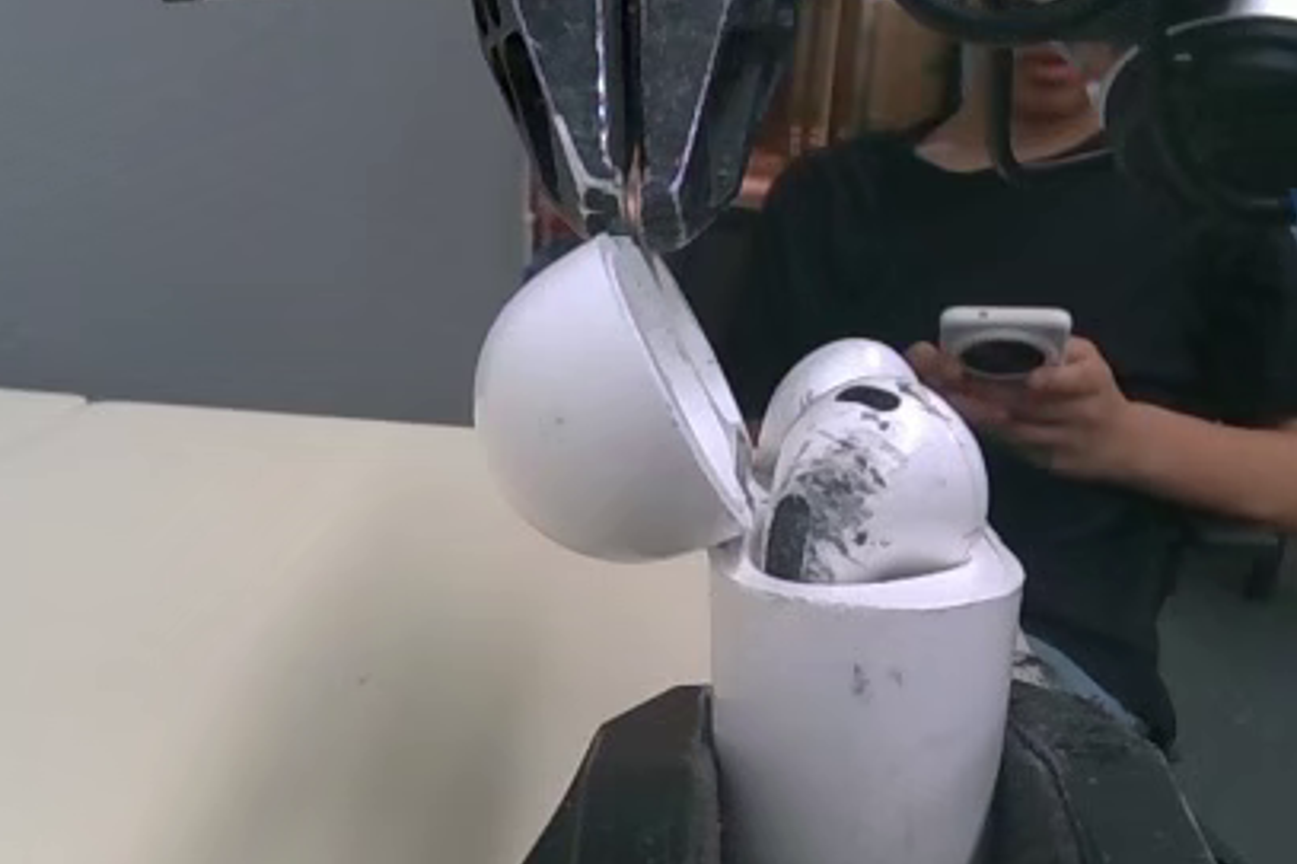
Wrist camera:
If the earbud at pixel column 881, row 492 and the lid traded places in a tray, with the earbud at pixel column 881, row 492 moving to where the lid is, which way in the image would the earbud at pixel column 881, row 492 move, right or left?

left

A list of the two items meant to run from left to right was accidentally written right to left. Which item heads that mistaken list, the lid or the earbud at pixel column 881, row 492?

the earbud

